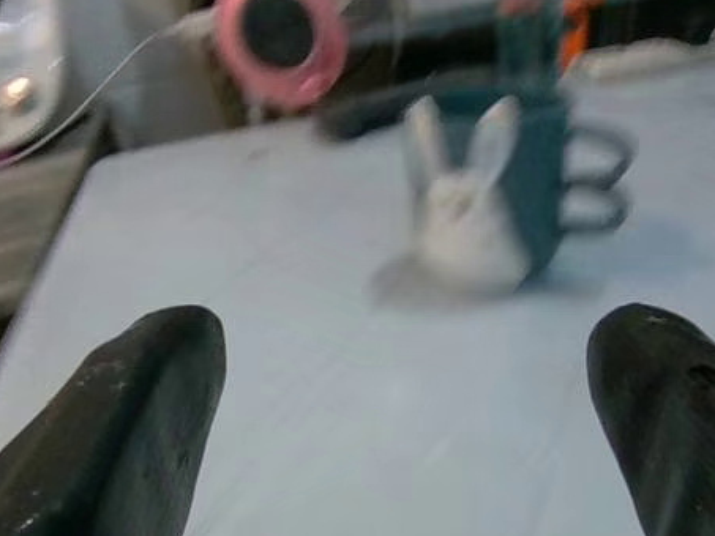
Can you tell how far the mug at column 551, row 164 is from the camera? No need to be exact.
0.30 m
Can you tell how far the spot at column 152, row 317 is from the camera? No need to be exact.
0.09 m
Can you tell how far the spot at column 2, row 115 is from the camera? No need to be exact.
0.81 m
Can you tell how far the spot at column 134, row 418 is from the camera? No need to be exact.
0.07 m
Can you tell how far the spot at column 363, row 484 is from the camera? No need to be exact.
0.23 m
